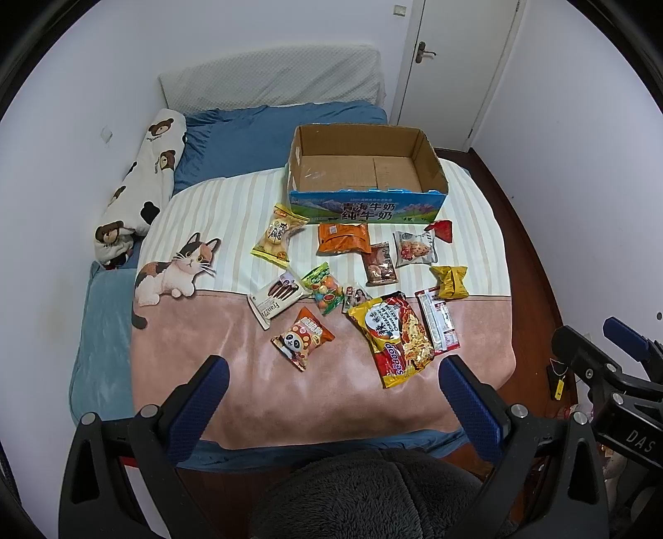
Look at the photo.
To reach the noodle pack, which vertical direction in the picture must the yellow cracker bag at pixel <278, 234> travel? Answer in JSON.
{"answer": "down"}

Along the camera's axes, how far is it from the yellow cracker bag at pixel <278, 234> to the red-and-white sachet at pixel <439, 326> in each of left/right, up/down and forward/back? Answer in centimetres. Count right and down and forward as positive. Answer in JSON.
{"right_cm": 30.4, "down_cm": 17.3, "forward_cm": -4.6}

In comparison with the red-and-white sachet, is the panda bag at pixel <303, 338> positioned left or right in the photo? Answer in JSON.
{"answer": "left"}

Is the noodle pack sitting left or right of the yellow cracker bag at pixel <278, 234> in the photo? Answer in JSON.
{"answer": "right"}

